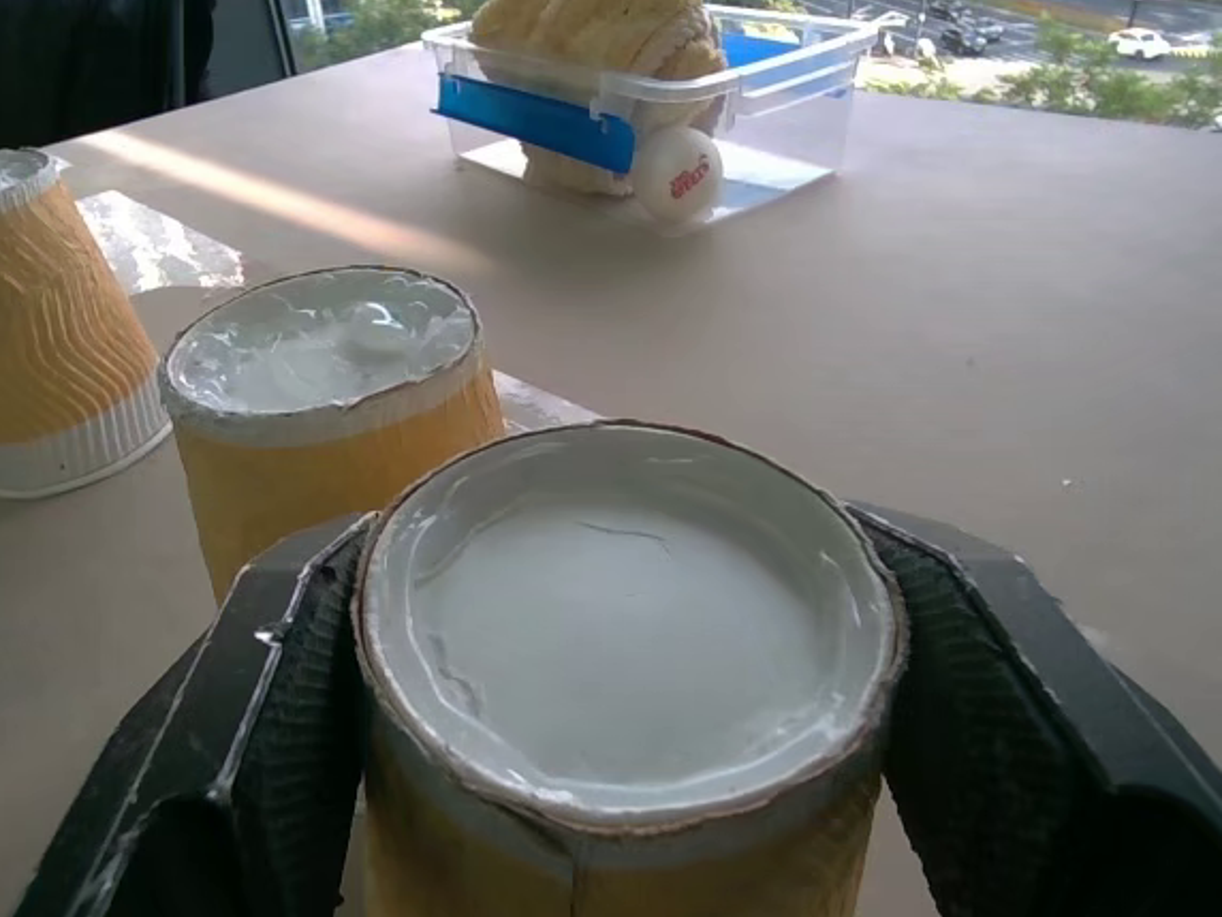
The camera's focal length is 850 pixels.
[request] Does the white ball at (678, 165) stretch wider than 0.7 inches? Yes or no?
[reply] Yes.
